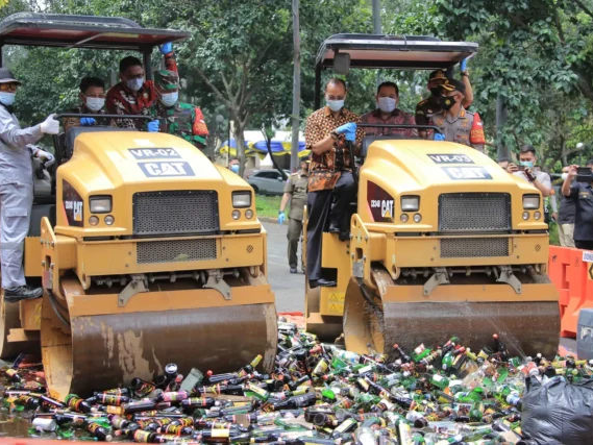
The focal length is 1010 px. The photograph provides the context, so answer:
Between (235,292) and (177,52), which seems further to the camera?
(177,52)

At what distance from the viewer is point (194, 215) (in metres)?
7.23

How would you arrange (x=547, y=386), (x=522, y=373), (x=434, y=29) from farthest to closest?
(x=434, y=29), (x=522, y=373), (x=547, y=386)

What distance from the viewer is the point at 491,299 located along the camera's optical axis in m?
8.00

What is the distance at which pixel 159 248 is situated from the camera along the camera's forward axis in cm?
712

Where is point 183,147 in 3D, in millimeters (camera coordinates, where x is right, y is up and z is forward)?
(-856, 570, 7653)

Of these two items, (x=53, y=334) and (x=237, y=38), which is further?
(x=237, y=38)

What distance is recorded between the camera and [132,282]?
279 inches

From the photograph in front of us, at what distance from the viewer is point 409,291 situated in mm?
7853

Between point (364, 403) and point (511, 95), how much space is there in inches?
422

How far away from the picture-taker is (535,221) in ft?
26.6

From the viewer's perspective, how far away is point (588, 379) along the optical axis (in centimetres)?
638

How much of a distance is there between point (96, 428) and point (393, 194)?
2.97m

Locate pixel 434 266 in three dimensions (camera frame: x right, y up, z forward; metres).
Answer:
(1.07, -0.34, 7.88)

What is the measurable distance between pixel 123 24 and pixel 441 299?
12.0 ft

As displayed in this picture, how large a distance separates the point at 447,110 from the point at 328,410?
12.3 ft

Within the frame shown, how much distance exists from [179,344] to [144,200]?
1.05 metres

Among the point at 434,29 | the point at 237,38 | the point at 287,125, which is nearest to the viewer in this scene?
the point at 434,29

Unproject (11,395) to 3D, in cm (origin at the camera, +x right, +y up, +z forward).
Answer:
(-208, -126, 733)

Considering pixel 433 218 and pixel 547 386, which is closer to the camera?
pixel 547 386

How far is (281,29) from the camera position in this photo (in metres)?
28.4

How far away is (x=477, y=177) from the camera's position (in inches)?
314

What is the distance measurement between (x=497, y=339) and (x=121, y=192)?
10.3 ft
